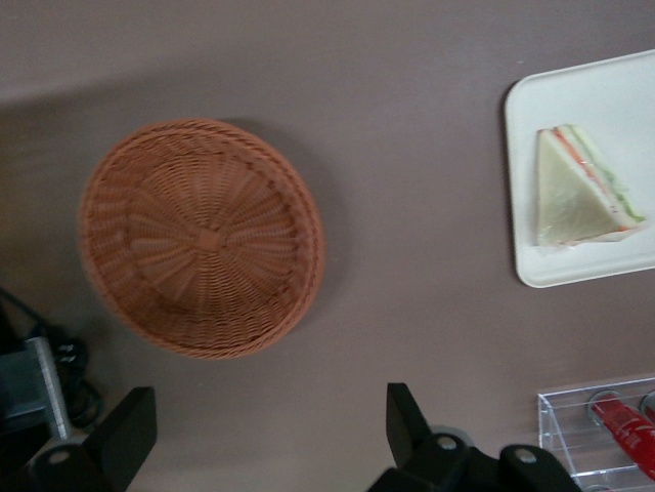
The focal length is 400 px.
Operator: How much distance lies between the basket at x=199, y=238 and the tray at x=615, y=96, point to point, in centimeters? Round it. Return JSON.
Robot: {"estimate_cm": 53}
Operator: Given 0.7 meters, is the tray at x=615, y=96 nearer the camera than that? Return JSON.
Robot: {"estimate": true}
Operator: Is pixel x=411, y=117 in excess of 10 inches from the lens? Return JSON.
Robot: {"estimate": true}
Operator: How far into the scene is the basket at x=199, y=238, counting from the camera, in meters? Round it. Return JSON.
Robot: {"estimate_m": 0.50}
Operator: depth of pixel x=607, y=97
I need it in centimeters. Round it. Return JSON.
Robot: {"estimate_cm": 46}
